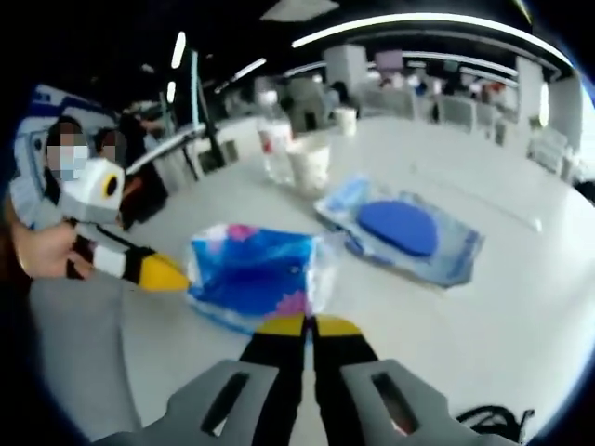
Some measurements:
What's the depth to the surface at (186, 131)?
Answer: 44.1 centimetres
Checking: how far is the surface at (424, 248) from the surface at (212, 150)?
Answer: 76.0 centimetres
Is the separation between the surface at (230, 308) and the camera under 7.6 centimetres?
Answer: No
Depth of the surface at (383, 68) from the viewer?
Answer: 228.7 centimetres
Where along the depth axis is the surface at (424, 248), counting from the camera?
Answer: 18.3 centimetres
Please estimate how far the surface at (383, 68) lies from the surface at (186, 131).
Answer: 338.6 centimetres
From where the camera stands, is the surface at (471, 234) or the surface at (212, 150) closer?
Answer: The surface at (471, 234)
